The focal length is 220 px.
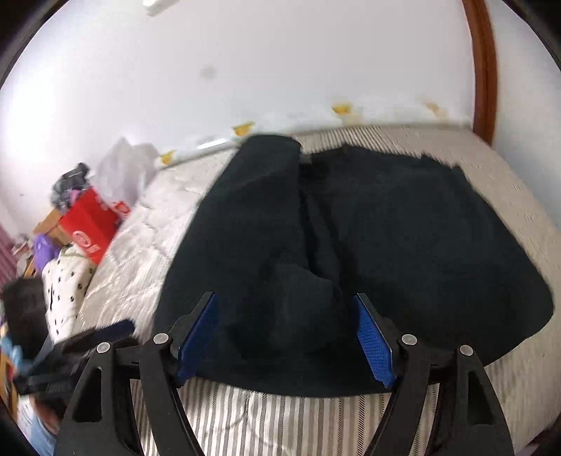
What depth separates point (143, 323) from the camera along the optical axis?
0.232 meters

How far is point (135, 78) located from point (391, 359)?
0.728m

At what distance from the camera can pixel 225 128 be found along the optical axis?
1.623ft

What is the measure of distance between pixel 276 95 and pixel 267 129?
9.2 cm

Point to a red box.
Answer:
(93, 228)

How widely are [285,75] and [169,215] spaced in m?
0.397

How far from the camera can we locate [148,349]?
6.1cm

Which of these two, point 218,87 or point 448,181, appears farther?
point 218,87

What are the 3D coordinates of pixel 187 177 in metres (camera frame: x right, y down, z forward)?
(-0.237, -0.147, 0.486)

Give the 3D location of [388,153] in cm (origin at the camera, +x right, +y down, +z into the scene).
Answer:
(17.7, -14.1, 31.8)

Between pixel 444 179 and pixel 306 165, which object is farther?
pixel 306 165

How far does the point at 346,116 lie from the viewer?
0.437m

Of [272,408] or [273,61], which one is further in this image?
[273,61]

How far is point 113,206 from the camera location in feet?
1.653

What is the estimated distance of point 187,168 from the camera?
527mm

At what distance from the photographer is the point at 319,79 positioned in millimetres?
393

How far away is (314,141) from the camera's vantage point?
16.97 inches

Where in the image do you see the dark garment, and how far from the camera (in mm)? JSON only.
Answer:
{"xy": [403, 239], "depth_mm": 198}

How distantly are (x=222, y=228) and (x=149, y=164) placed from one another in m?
0.537
